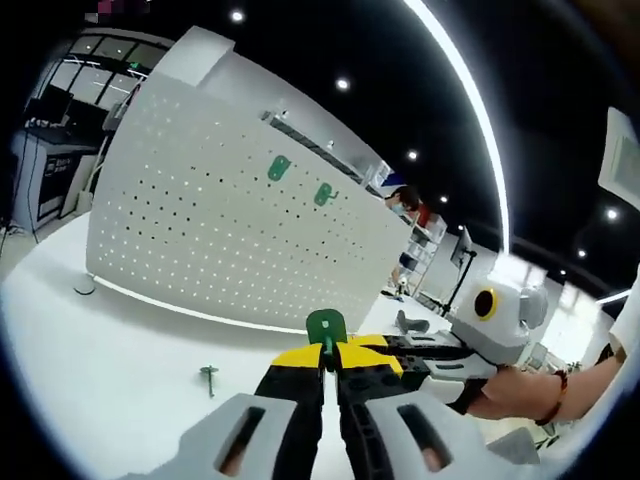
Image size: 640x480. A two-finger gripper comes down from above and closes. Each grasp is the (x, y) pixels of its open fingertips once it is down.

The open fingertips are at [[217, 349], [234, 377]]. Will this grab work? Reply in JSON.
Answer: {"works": false, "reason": "misses"}

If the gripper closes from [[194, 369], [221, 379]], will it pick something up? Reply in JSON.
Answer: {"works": true}

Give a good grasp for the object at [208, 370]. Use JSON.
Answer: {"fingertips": [[199, 380], [221, 375]]}

